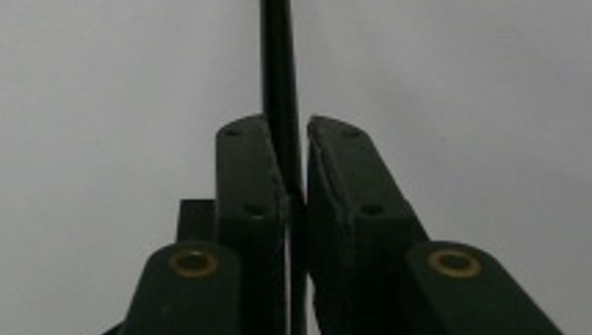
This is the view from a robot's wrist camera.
Point <278, 242> has a depth from the camera of 0.078 metres.
The distance between the lens and point <153, 317> is 0.061 metres.
The direct distance between point <17, 294> and point <333, 289> works out to 0.105 metres.
From the lens, point <272, 222> is about 0.077 metres away.
Point <333, 289> has a depth from the camera of 0.082 metres.
